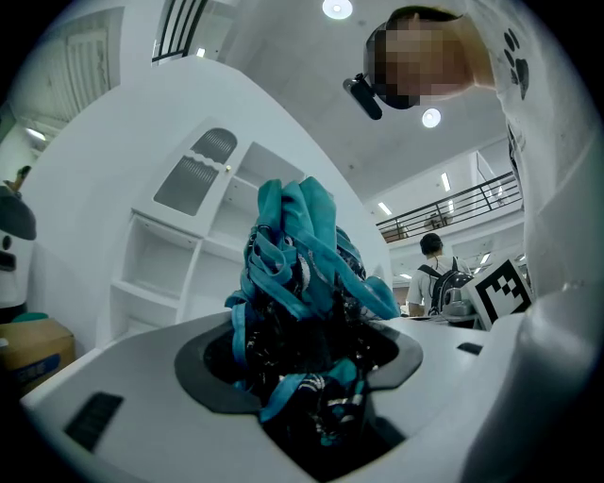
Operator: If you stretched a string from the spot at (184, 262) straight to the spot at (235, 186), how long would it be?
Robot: roughly 1.5 feet
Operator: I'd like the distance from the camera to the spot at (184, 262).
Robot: roughly 1.9 feet
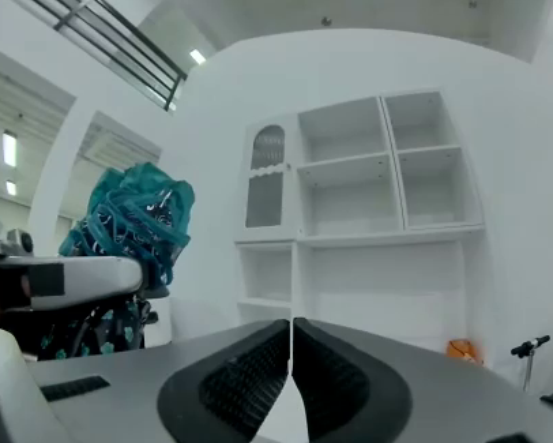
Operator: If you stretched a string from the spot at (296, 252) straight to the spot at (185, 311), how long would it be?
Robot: roughly 3.3 feet
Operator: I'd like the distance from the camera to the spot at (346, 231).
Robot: roughly 3.3 feet
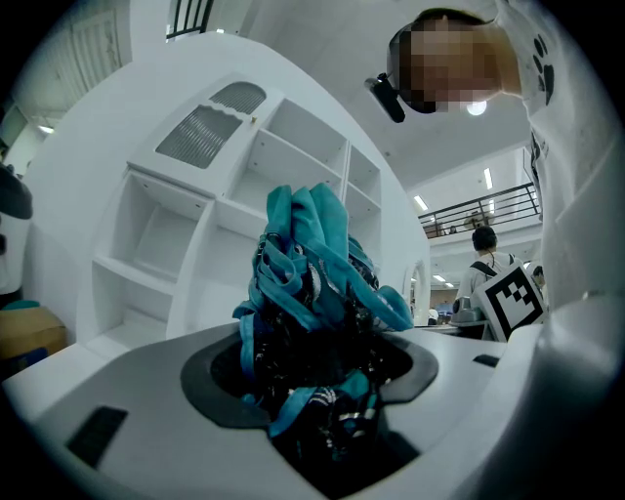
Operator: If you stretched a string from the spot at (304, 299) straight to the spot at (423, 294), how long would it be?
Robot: roughly 6.6 feet
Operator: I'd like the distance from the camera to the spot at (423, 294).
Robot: roughly 5.0 feet
